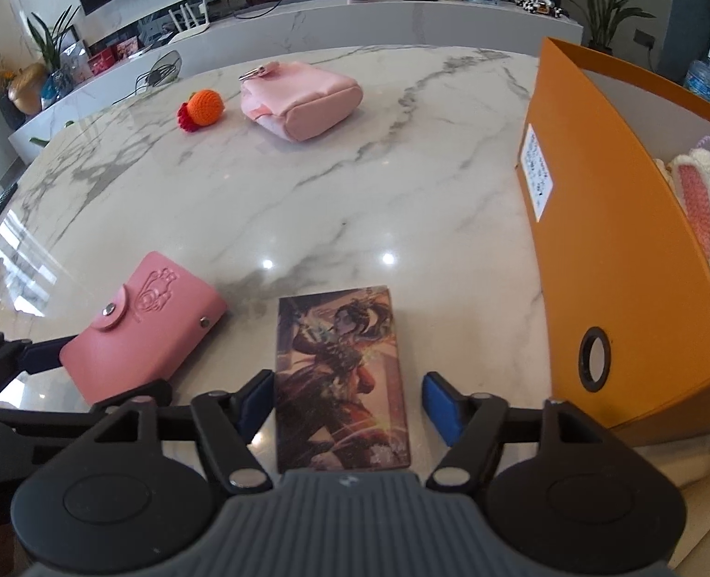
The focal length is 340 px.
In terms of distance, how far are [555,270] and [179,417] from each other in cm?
18.8

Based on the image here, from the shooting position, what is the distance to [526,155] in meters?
0.222

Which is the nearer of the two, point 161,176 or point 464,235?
point 464,235

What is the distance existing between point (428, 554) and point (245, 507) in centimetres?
3.0

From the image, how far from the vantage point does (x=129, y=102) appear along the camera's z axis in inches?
18.83

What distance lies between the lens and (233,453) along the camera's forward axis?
2.50 inches

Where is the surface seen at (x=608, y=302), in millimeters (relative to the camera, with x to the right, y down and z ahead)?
(100, 5, 111)

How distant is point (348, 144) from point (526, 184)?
0.152 m

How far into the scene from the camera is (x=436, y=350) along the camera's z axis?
179mm

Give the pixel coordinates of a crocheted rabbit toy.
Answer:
(694, 201)

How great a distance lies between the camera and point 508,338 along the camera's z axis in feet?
0.582

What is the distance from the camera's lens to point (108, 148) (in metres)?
0.375

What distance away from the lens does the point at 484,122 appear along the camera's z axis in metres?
0.293

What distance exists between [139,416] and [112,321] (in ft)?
0.446

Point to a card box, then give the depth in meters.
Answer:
(340,377), 0.128 meters

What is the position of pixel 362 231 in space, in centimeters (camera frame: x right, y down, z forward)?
(0.5, -3.8, 22.8)

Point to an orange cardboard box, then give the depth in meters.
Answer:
(601, 242), 0.117 meters

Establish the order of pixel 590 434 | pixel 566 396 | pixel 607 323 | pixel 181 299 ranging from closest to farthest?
pixel 590 434
pixel 607 323
pixel 566 396
pixel 181 299

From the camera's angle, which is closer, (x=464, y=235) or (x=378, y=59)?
(x=464, y=235)

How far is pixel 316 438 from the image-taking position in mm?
114
